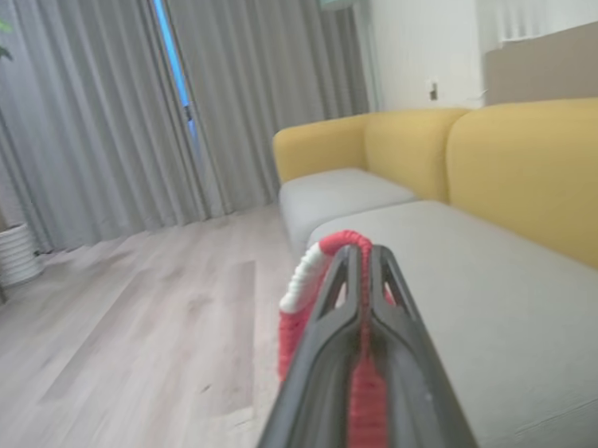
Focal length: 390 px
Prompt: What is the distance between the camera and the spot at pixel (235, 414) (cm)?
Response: About 113.0 centimeters from the camera.

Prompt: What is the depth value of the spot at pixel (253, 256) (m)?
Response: The camera is 2.352 meters from the spot at pixel (253, 256).

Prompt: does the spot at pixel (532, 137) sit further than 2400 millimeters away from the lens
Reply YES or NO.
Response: NO

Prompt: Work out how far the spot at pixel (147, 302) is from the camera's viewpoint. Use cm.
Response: The camera is 205.1 centimeters from the spot at pixel (147, 302).

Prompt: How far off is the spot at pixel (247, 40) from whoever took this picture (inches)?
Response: Depth: 129.8 inches.

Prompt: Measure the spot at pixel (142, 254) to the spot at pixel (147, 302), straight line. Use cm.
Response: It comes to 95.3 centimeters.

